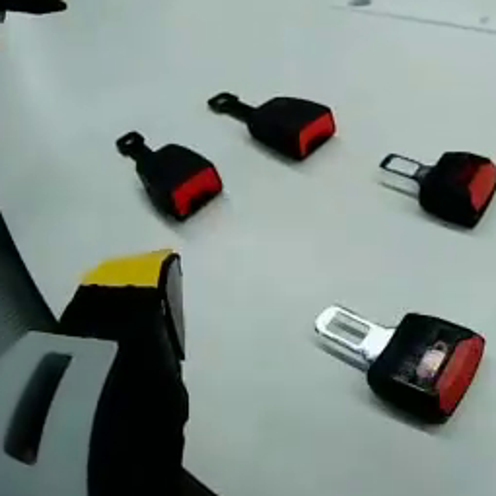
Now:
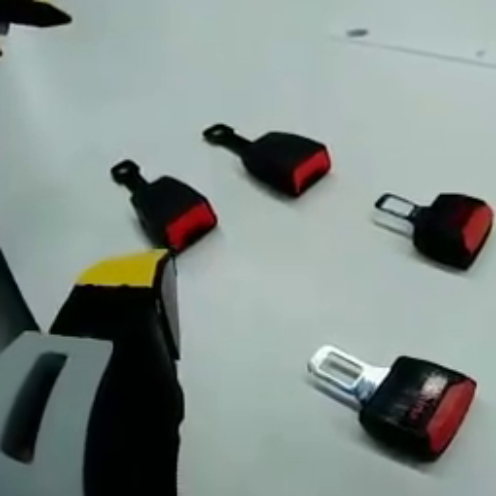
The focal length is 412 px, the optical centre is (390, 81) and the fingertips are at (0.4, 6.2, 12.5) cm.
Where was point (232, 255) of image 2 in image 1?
[238, 219]
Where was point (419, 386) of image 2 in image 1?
[427, 343]
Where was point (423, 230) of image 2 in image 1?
[428, 189]
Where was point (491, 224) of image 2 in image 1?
out of view
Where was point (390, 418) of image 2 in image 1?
[399, 377]
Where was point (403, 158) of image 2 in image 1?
[408, 121]
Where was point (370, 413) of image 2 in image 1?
[378, 373]
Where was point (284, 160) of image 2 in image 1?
[290, 124]
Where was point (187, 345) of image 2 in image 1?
[192, 330]
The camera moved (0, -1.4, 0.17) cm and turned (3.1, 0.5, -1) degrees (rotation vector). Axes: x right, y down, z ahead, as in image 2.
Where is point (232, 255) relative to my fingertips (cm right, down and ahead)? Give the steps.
Same point in image 1: (238, 219)
Lens distortion: too large to triangulate
Depth ≈ 27.4 cm
Right of the camera ≈ -11.9 cm
Down from the camera ≈ 13.2 cm
From the fingertips = (right, down, depth) - fingertips = (-11.9, 13.2, 27.4) - (0.4, 6.2, 12.5) = (-12.3, 7.0, 14.9) cm
Between the fingers? no
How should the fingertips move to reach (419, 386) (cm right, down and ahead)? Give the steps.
Same point in image 1: (427, 343)
Lens distortion: too large to triangulate
Depth ≈ 15.9 cm
Right of the camera ≈ 1.4 cm
Down from the camera ≈ 14.8 cm
From the fingertips = (right, down, depth) - fingertips = (1.4, 14.8, 15.9) - (0.4, 6.2, 12.5) = (1.0, 8.6, 3.4) cm
Between the fingers? no
